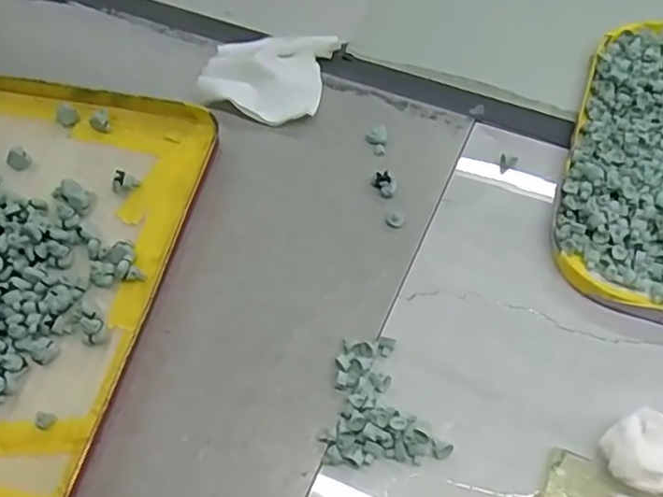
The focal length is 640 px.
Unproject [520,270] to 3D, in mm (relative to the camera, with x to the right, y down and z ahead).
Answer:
(98, 11, 329)

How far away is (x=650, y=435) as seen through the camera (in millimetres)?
264

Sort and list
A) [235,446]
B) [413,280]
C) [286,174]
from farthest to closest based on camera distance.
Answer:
[286,174] > [413,280] > [235,446]

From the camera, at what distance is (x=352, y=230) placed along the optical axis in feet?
1.141

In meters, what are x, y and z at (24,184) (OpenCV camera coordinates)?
(-0.173, -0.036, 0.371)

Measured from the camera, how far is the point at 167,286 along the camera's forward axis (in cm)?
33.4

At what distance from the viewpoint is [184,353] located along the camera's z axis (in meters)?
0.319

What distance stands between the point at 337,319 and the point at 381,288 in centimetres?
2.8

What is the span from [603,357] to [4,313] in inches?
11.31

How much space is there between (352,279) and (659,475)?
163 millimetres

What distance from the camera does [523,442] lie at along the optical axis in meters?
0.286

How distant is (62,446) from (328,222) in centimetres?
16.7

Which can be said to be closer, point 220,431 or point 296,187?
point 220,431

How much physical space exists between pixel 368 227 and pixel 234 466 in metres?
0.138

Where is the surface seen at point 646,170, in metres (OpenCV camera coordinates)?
(0.171, -0.042, 0.343)

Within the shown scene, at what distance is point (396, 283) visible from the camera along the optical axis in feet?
1.083

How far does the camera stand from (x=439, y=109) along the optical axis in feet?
1.271

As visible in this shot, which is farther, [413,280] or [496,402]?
[413,280]

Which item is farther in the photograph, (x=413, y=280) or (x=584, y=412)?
(x=413, y=280)

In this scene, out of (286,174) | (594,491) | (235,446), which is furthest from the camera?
(286,174)

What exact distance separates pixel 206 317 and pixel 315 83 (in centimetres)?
16.3

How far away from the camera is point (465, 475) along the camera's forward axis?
10.99 inches

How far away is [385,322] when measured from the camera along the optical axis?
12.54 inches
